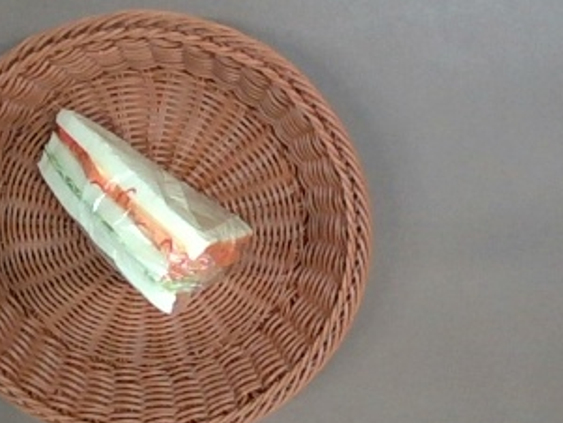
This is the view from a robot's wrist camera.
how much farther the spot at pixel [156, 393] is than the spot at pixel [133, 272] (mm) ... 118
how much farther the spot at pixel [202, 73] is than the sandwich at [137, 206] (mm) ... 66
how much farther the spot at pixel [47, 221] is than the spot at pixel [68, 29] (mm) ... 69
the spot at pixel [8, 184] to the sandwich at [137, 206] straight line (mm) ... 130
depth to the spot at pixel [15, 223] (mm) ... 493
